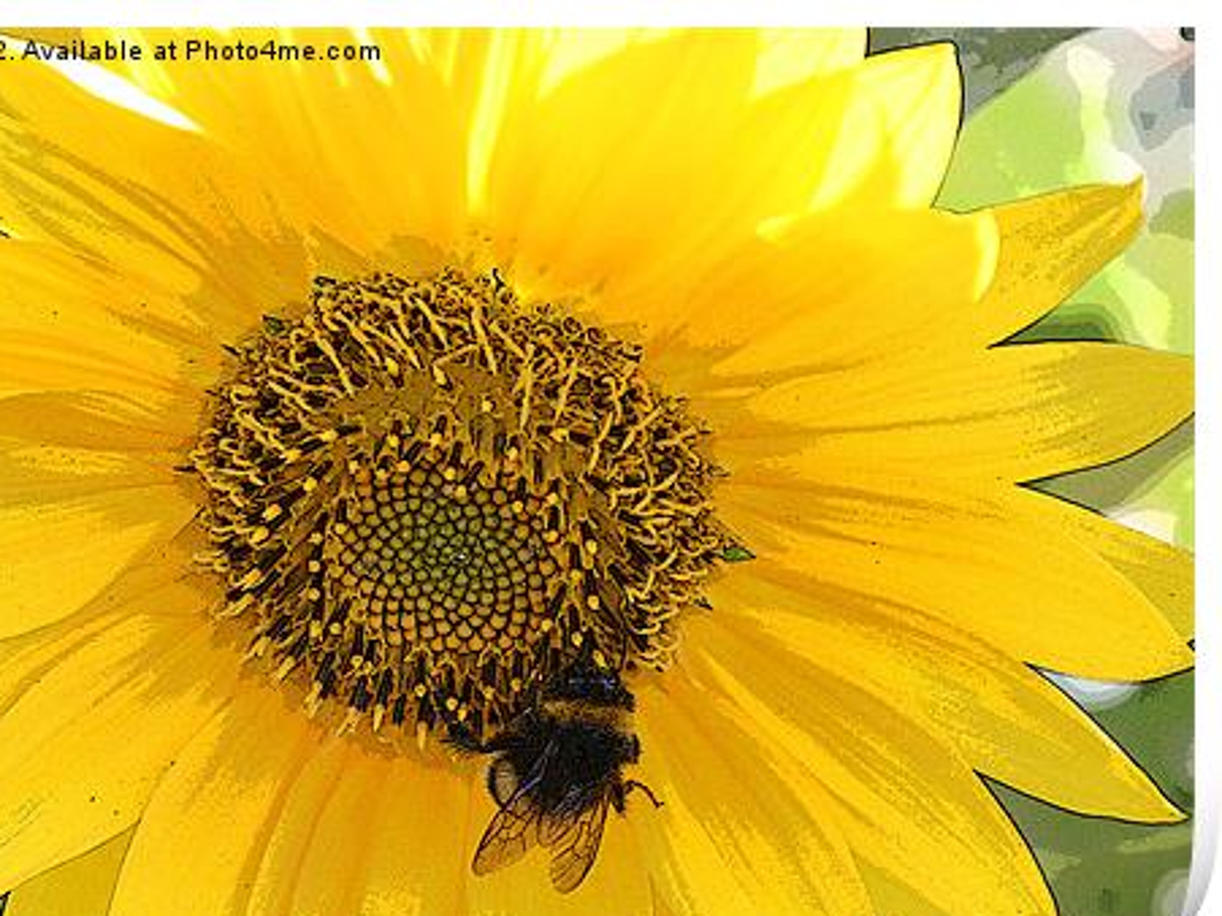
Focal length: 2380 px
- Need depth of the point at (844,104) from the camera. In inches, please.
= 8.4
- In this photo, does the bumblebee lie less than 3.6 in from the point the shot was taken from?
= no
- i need the depth for the dark brown disc floret
In inches, please.
= 8.5
- Give the depth of the sunflower relative to the camera. In inches, please.
= 8.5
- How far are the bumblebee near (559,773) and the point at (640,719) from each other in inches?
= 0.4
- Camera-to-point at (77,882) range in inches?
= 8.9
- What is the true 3D distance from the sunflower near (456,540) to the point at (844,104) in inches?
= 2.1
- Quick one: depth of the point at (678,508) in inches?
= 8.6
